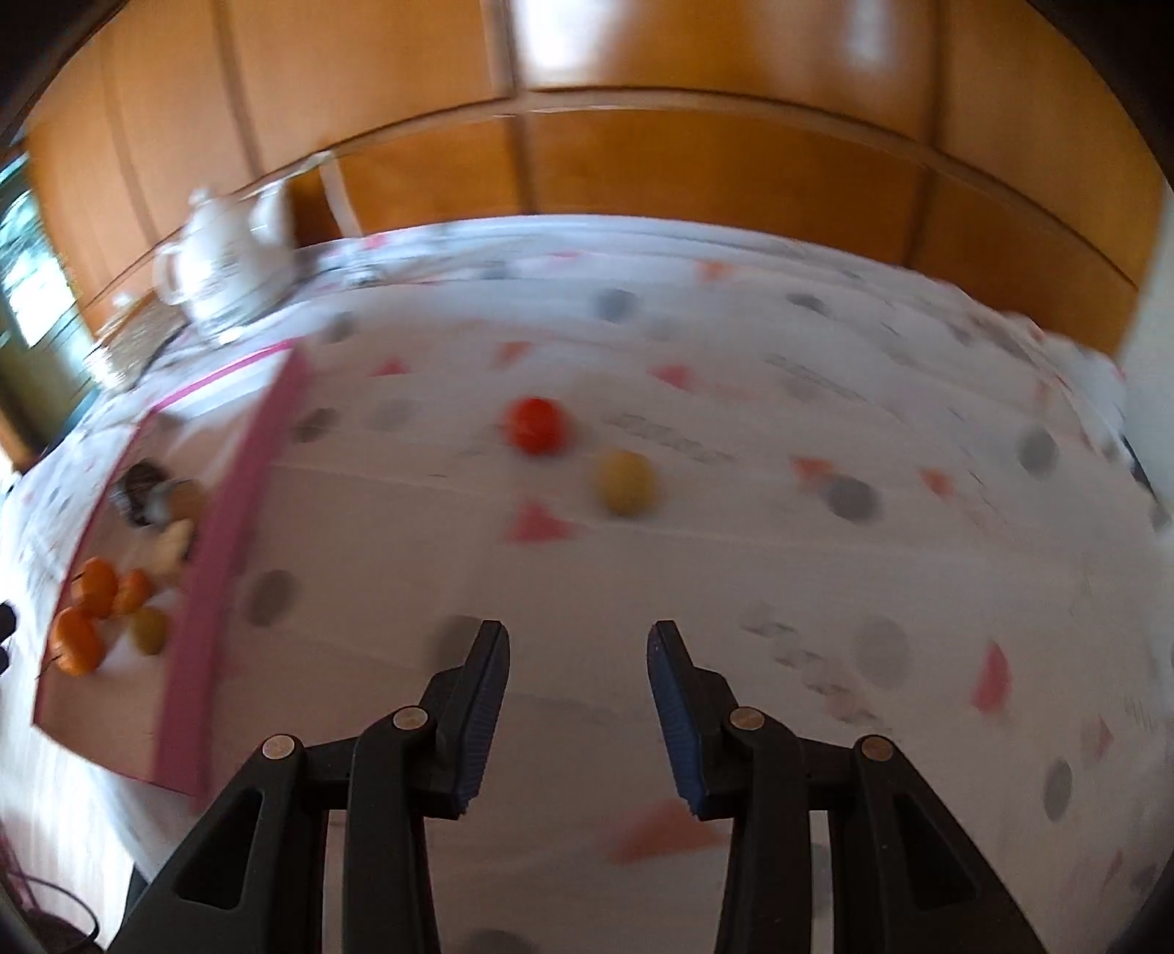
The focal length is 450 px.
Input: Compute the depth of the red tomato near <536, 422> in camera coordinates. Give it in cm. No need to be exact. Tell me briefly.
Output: The distance between the lens and the red tomato near <536, 422> is 21 cm.
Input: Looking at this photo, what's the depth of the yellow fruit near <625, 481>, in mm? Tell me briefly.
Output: The yellow fruit near <625, 481> lies at roughly 183 mm from the camera.
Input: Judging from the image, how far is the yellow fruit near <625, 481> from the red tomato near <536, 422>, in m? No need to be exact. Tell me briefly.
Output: Straight-line distance, the yellow fruit near <625, 481> to the red tomato near <536, 422>: 0.05 m.
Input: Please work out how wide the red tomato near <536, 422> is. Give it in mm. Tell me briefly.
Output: A grasp on the red tomato near <536, 422> requires a jaw opening of about 27 mm.
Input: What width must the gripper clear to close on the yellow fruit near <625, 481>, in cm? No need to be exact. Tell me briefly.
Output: The breadth of the yellow fruit near <625, 481> is about 3 cm.
